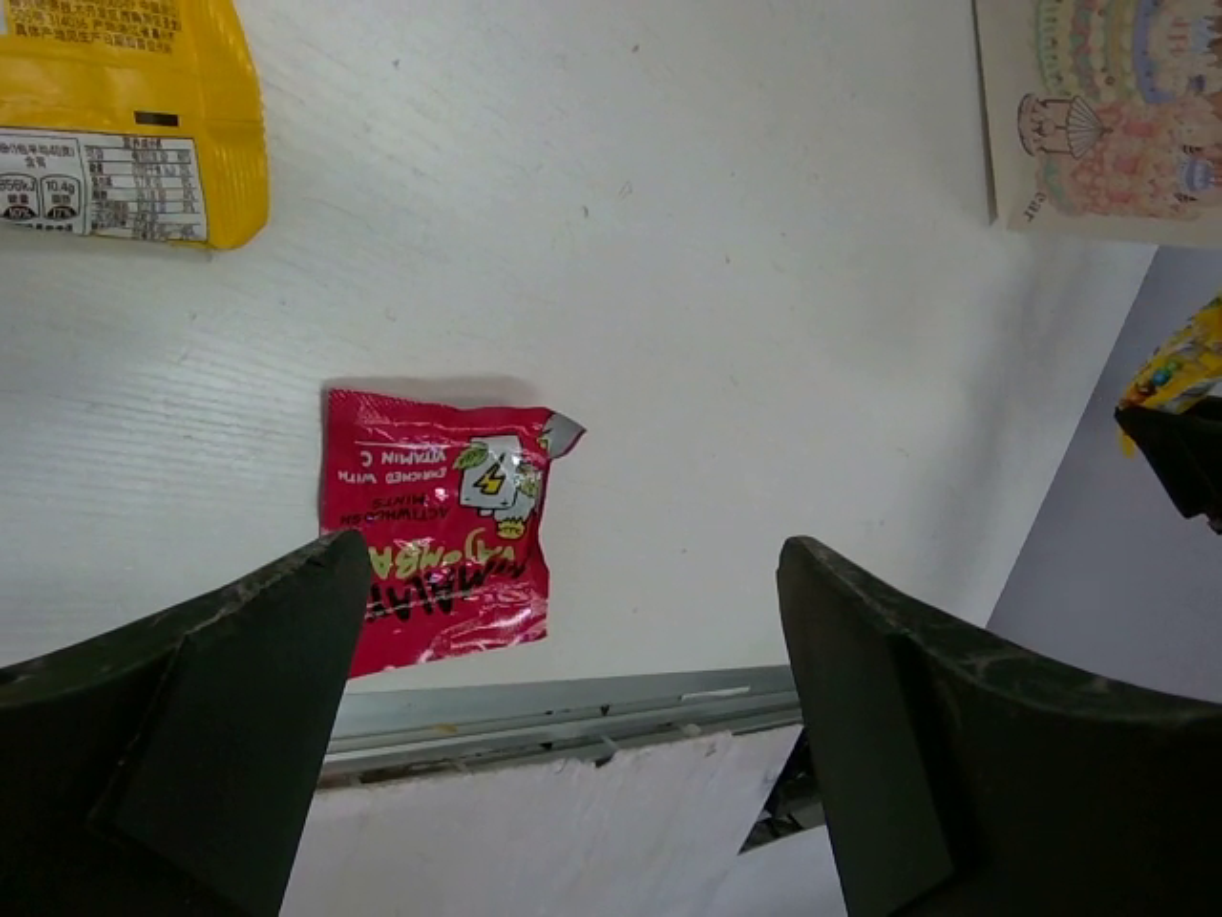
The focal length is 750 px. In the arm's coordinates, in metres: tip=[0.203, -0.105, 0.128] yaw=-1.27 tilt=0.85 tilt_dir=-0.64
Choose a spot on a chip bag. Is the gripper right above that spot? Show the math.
Chip bag: pixel (443, 486)
Going straight down, the gripper lands at: (335, 412)
Error right in the image ≈ 0.031 m
Error up in the image ≈ -0.032 m
Image right, in the arm's axes = (cos(yaw), sin(yaw)) = (cos(-1.27), sin(-1.27)) = (0.296, -0.955)
Image up, in the arm's axes = (-sin(yaw), cos(yaw)) = (0.955, 0.296)
Move = error right × image right + error up × image up = 0.031 × (0.296, -0.955) + (-0.032) × (0.955, 0.296) = (-0.021, -0.039) m
Target = tip + move = (0.203, -0.105) + (-0.021, -0.039) = (0.182, -0.144) m
Length of the move = √((-0.021)² + (-0.039)²) = 0.044 m
Lined up (within 0.02 m)? 0.044 ≥ 0.02, so no
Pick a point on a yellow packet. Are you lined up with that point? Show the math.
Yellow packet: pixel (128, 96)
Going straight down, the gripper lands at: (335, 412)
Error right in the image ≈ -0.039 m
Error up in the image ≈ 0.084 m
Image right, in the arm's axes = (cos(yaw), sin(yaw)) = (cos(-1.27), sin(-1.27)) = (0.296, -0.955)
Image up, in the arm's axes = (-sin(yaw), cos(yaw)) = (0.955, 0.296)
Move = error right × image right + error up × image up = -0.039 × (0.296, -0.955) + 0.084 × (0.955, 0.296) = (0.069, 0.062) m
Target = tip + move = (0.203, -0.105) + (0.069, 0.062) = (0.272, -0.043) m
Length of the move = √(0.069² + 0.062²) = 0.093 m
Lined up (within 0.02 m)? 0.093 ≥ 0.02, so no
